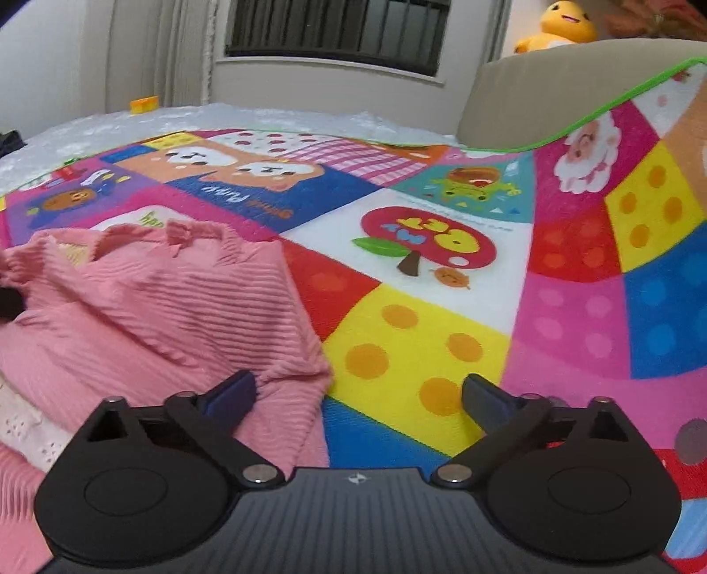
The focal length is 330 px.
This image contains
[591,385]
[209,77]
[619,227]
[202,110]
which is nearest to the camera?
[591,385]

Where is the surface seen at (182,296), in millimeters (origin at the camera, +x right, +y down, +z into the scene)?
(-79, -1, 135)

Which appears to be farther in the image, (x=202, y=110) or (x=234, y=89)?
(x=234, y=89)

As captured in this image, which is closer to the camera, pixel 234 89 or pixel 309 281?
pixel 309 281

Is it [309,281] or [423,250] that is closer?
[309,281]

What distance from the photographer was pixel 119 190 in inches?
11.81

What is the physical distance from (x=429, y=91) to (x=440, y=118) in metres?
0.183

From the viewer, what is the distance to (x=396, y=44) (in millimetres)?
1588

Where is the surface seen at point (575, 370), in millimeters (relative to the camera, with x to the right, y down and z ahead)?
(141, 46, 175)

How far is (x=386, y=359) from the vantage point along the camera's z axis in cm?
17.0

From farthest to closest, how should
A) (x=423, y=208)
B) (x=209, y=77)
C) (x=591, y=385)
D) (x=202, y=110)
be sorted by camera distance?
(x=209, y=77) → (x=202, y=110) → (x=423, y=208) → (x=591, y=385)

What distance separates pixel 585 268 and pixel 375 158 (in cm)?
38.6

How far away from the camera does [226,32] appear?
1492mm

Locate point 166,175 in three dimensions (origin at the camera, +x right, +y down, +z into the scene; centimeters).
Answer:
(-24.5, -16.0, 35.1)

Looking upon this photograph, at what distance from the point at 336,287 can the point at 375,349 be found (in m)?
0.056

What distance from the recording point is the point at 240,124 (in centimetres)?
67.9

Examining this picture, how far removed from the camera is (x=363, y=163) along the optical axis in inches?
18.44

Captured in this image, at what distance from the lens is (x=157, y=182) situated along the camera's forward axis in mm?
326

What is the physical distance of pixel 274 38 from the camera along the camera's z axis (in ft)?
5.254

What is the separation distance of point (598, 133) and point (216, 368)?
1.386 ft

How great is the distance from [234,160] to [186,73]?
76.54 inches

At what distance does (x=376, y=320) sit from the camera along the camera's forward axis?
193 mm

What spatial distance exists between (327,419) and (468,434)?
0.066m
